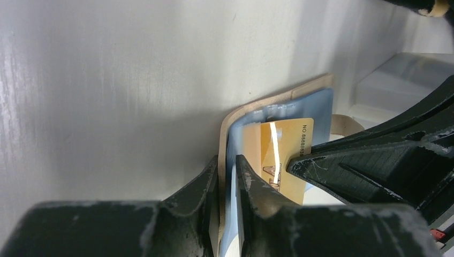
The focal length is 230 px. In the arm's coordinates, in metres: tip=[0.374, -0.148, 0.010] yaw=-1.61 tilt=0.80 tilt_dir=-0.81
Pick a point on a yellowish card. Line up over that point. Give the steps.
Yellowish card: at (276, 140)
Spot straight below the gripper: (226, 157)
Offset right in the image: about 0.039 m
Offset up in the image: about 0.004 m
Image right, in the arm's axes = (cos(yaw), sin(yaw)) = (cos(-1.61), sin(-1.61)) = (-0.039, -0.999)
Image up, in the arm's axes = (-sin(yaw), cos(yaw)) = (0.999, -0.039)
Move = offset right * image right + offset up * image up = 0.039 * (-0.039, -0.999) + 0.004 * (0.999, -0.039) = (0.002, -0.039) m
New position = tip + move = (0.374, -0.148) + (0.002, -0.039) = (0.376, -0.187) m
Length of the move = sqrt(0.002^2 + (-0.039)^2) = 0.039 m
Already lined up (within 0.02 m)? 0.039 >= 0.02, so no
